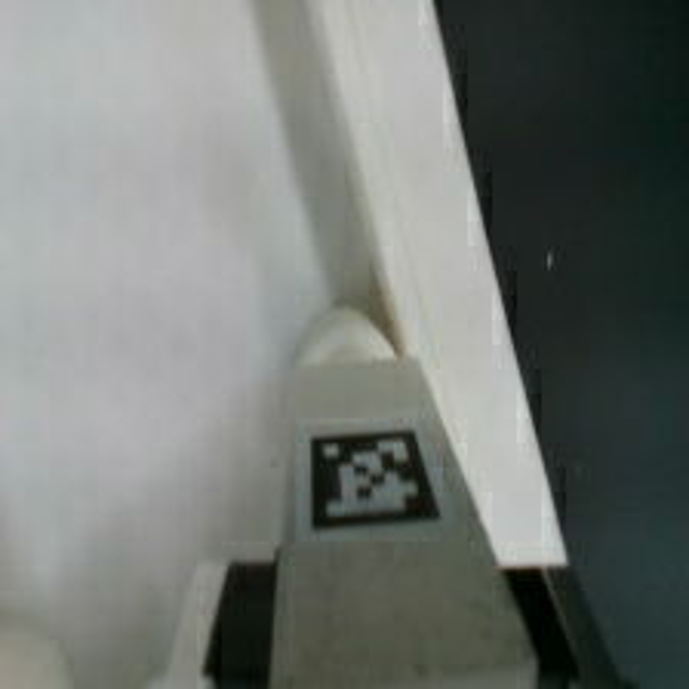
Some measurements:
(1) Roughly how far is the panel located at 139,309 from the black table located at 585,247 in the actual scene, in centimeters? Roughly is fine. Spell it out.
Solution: Fourteen centimetres.
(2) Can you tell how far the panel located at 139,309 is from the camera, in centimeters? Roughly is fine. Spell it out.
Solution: Fourteen centimetres.
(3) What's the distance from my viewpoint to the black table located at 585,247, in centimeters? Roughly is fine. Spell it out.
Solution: Sixteen centimetres.
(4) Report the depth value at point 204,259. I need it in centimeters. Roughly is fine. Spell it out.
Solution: Fifteen centimetres.
